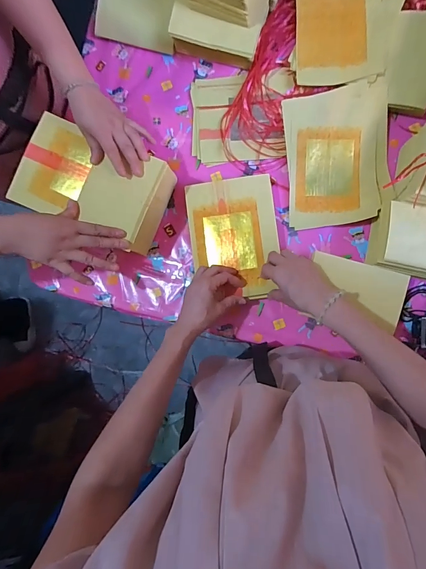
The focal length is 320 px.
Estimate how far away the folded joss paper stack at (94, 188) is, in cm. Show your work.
Edge pixels: (22, 155), (164, 214)
True size ≈ 28.0 cm
Size in the image = √((164 − 22)² + (214 − 155)²) = 154 px
Depth = focal length × true size / size in the image = 320 × 28.0 / 154 = 58.2 cm
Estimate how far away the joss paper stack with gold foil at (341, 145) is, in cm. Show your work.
Edge pixels: (334, 88), (334, 226)
True size ≈ 25.6 cm
Size in the image = 226 − 88 = 138 px
Depth = focal length × true size / size in the image = 320 × 25.6 / 138 = 59.4 cm
